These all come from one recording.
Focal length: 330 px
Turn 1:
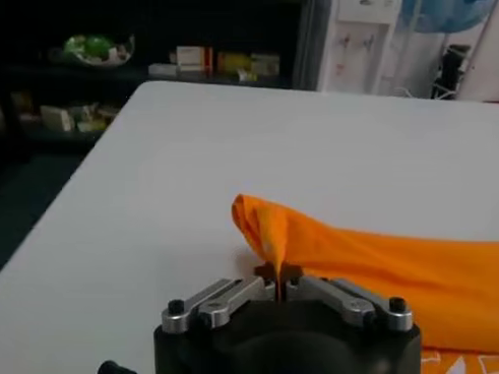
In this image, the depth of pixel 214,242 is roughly 295 millimetres.
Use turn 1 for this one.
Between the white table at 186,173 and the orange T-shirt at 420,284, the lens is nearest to the orange T-shirt.
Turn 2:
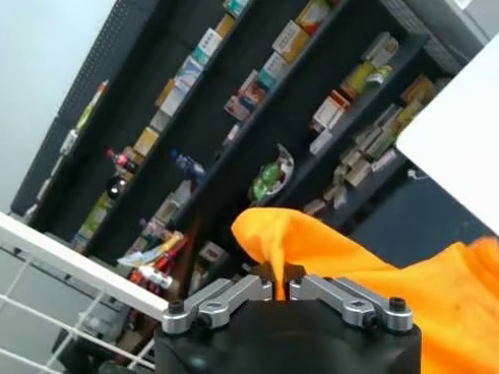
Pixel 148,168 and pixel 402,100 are 1442 millimetres apart.
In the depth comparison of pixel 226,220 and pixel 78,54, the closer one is pixel 78,54.
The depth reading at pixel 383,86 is 1493 millimetres.
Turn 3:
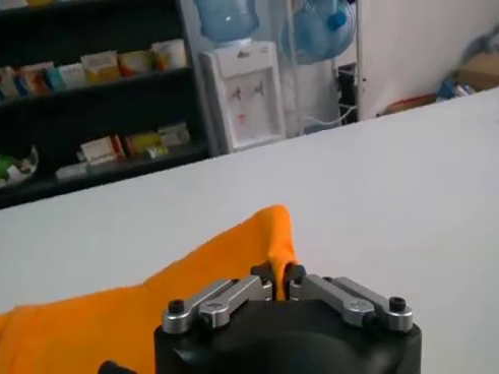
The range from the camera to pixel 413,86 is 2153 millimetres.
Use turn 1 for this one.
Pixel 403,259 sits 276 millimetres from the camera.
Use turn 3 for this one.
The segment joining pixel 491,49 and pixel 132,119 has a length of 2246 millimetres.
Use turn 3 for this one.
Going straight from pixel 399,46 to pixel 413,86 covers 296 millimetres.
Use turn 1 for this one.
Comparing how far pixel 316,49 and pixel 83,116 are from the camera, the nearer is pixel 316,49.
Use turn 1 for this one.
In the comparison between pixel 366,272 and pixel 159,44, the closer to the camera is pixel 366,272.
